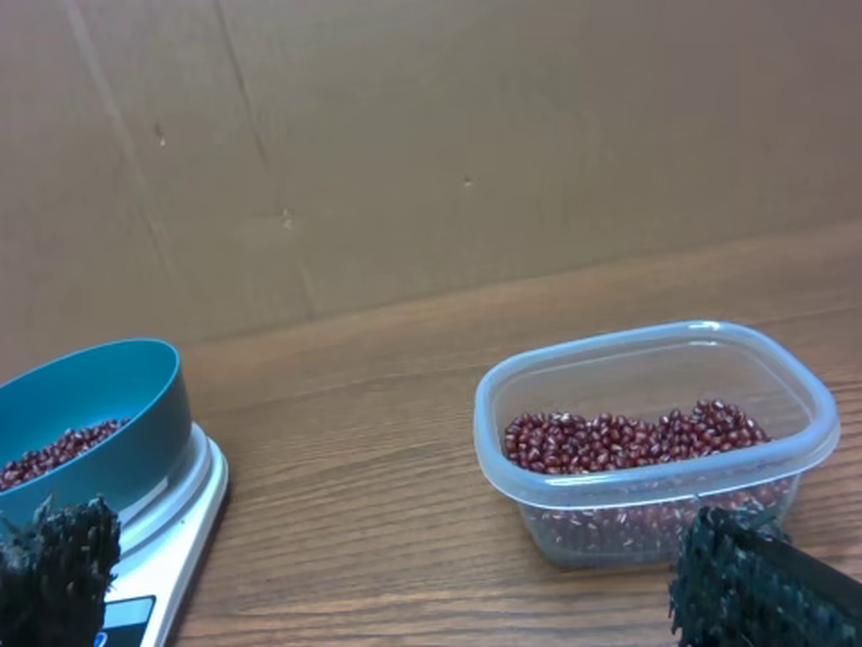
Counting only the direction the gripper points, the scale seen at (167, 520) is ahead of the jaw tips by 198 millimeters.
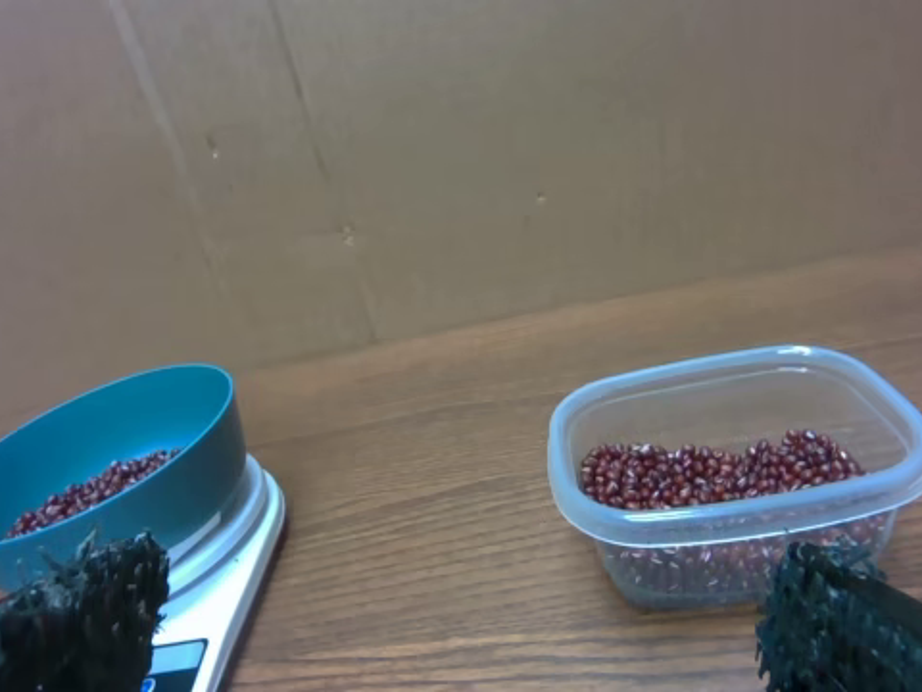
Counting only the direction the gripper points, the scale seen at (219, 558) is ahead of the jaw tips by 196 millimeters.
